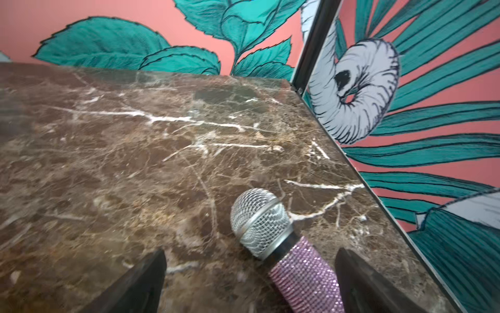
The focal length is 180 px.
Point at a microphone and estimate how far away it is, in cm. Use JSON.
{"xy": [302, 275], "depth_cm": 12.7}
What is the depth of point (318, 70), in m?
0.435
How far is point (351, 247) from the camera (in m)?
0.188
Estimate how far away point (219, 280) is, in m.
0.148
